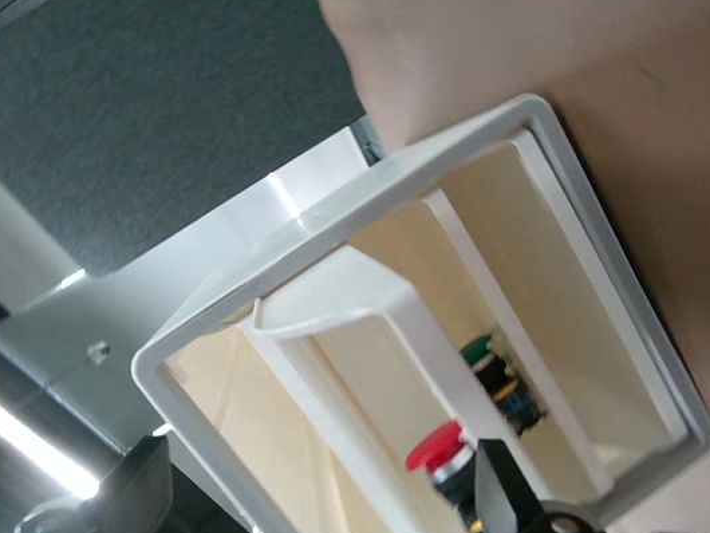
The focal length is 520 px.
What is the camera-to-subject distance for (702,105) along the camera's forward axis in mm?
217

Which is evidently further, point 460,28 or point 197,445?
point 460,28

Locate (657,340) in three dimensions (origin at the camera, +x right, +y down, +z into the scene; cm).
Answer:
(20.0, 4.9, 34.2)

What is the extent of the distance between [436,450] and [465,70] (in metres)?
0.27

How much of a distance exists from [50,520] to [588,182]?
12.45 inches

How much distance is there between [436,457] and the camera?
0.30 meters

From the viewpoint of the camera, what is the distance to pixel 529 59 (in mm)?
310

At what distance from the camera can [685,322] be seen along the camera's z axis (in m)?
0.32

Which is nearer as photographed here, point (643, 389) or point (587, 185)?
point (587, 185)

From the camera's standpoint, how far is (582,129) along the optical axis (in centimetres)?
30.2

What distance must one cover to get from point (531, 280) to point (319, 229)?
0.23 m

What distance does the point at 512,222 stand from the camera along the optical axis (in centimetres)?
40.7

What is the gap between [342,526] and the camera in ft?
1.34

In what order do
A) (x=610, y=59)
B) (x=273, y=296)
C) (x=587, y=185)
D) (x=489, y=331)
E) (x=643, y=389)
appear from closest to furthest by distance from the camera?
(x=610, y=59) < (x=273, y=296) < (x=587, y=185) < (x=643, y=389) < (x=489, y=331)

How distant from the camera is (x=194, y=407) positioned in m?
0.31

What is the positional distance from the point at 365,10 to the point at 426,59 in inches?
4.42

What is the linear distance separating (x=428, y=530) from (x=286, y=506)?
0.313 feet

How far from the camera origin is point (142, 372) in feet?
0.97

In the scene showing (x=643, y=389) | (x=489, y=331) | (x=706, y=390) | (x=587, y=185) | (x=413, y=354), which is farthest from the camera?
(x=489, y=331)

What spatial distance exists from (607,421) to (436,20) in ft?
1.13

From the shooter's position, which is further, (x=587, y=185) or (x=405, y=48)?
(x=405, y=48)

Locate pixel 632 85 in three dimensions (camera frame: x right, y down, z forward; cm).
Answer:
(13.3, -8.7, 24.6)

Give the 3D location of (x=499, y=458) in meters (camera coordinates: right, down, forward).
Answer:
(0.038, 0.050, 0.135)
